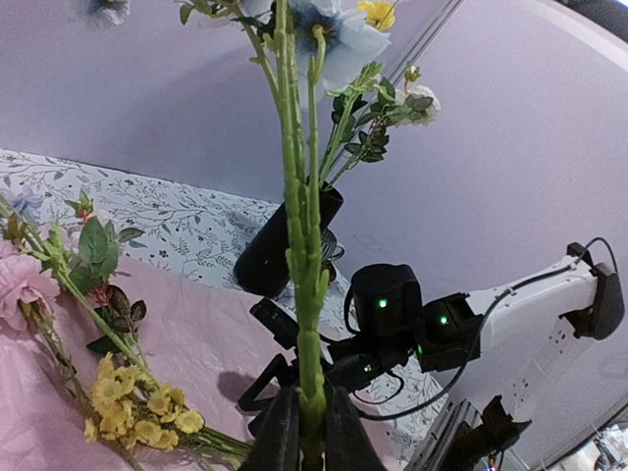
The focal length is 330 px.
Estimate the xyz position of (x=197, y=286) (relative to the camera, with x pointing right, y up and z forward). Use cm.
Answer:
(-17.0, -8.2, 47.7)

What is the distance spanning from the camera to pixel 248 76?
0.620 meters

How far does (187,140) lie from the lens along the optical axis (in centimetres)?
64.0

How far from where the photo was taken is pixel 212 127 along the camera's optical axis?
656 millimetres

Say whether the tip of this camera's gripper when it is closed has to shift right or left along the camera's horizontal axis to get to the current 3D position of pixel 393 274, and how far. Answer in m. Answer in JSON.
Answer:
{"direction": "right", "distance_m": 0.085}

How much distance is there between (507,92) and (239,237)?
0.741m

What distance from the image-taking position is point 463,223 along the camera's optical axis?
0.754 m

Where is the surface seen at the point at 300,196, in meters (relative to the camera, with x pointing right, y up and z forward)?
(-0.003, 0.010, 0.096)

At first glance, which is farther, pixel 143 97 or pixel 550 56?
pixel 550 56

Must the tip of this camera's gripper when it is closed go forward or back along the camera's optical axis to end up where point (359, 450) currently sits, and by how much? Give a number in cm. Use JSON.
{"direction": "back", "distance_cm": 3.4}

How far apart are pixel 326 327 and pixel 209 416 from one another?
0.327m

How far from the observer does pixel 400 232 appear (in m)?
0.847

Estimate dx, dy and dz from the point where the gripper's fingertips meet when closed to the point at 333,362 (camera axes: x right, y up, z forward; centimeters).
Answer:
(2.3, -8.5, 23.6)

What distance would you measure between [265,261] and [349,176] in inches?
19.55

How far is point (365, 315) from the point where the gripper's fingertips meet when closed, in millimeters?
242

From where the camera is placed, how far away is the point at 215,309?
0.460 metres

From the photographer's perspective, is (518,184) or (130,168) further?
(518,184)

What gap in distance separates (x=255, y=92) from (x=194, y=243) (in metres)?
0.341

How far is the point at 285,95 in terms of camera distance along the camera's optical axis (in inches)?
4.00

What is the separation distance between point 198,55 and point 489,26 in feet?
2.521

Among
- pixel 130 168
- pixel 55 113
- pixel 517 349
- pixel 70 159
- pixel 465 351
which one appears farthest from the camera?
pixel 517 349

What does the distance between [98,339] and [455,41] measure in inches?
40.44

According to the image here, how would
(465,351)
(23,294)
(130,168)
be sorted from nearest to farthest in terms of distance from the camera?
1. (23,294)
2. (465,351)
3. (130,168)

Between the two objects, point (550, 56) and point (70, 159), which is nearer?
point (70, 159)

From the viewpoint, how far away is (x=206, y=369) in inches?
14.35

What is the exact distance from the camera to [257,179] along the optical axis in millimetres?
852

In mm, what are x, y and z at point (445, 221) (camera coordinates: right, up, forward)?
(332, 24, 780)
